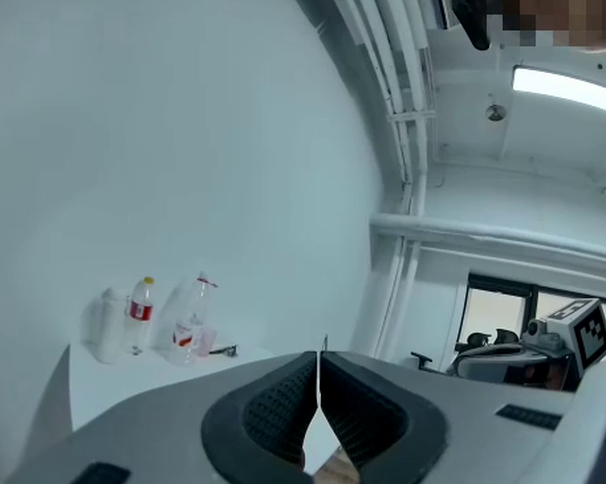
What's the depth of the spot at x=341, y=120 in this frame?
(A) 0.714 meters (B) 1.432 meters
(B)

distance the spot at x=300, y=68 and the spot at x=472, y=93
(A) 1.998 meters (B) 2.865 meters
(A)

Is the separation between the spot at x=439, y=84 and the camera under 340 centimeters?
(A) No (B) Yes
(B)

